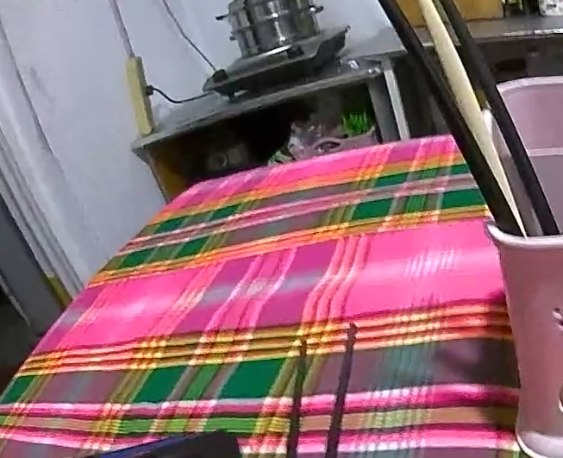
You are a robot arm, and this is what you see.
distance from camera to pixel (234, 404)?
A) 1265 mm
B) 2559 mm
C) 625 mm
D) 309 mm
D)
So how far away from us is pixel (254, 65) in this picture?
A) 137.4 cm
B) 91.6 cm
A)
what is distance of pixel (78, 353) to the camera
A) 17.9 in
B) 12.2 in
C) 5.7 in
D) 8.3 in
A)
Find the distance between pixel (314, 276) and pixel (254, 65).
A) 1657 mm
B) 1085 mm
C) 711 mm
B)
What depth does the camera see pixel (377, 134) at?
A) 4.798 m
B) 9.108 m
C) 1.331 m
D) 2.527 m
C)
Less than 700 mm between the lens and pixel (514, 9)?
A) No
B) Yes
A)
